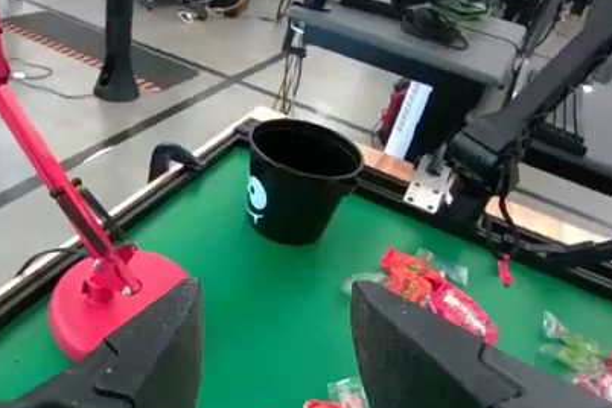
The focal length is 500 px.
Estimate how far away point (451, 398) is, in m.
0.07
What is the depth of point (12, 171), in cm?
208.1
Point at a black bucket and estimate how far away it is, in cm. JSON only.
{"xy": [306, 159], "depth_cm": 69.2}
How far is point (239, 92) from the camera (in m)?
3.13
